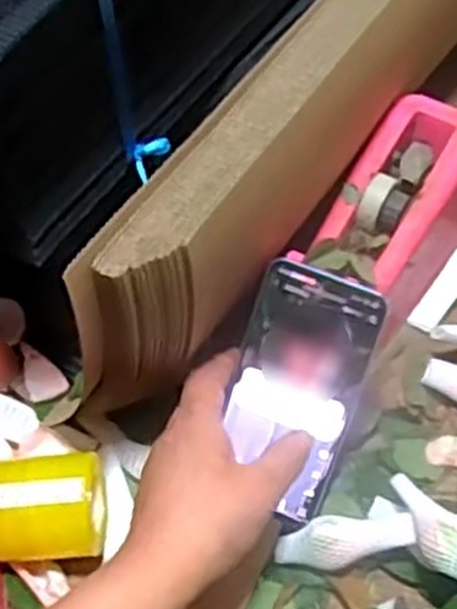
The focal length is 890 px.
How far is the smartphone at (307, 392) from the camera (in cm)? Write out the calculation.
Edge pixels: (351, 279), (275, 512)
Physical size across the view ~ 14.4 cm
Apparent size = sqrt((351 - 275)**2 + (512 - 279)**2) = 245 px
Depth = focal length * physical size / apparent size = 890 * 14.4 / 245 = 52.3 cm
